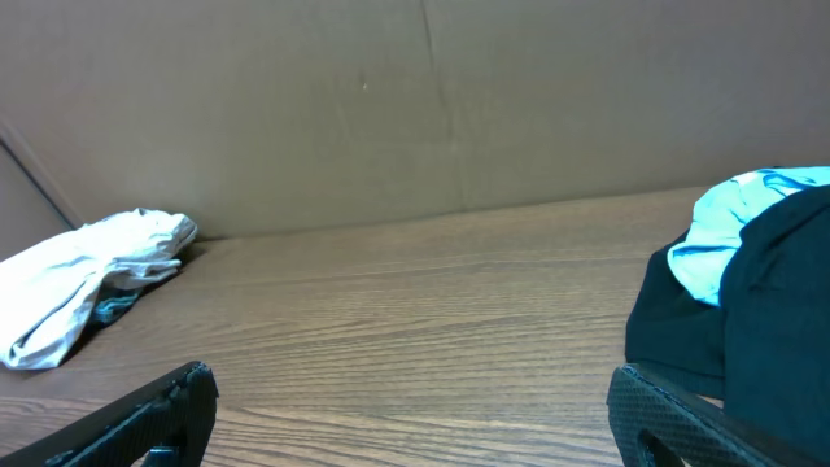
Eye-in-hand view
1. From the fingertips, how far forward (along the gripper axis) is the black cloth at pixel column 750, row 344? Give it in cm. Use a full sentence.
Depth-wise, along the approach, the black cloth at pixel column 750, row 344 lies in front of the fingers by 15.4 cm.
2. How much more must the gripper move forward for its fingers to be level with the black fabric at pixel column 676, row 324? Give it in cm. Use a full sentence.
Along where the gripper points, the separation between its tips and the black fabric at pixel column 676, row 324 is 19.6 cm.
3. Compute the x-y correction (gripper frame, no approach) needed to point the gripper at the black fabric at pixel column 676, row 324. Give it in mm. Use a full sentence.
The alignment correction needed for the black fabric at pixel column 676, row 324 in the tool frame is 205 mm right and 130 mm down.
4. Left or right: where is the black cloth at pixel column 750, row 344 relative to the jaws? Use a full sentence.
Relative to my fingers, the black cloth at pixel column 750, row 344 is on my right.
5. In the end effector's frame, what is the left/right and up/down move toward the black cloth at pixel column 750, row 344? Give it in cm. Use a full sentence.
The in-plane displacement from the gripper axis to the black cloth at pixel column 750, row 344 amounts to 22.8 cm right and 11.5 cm down.
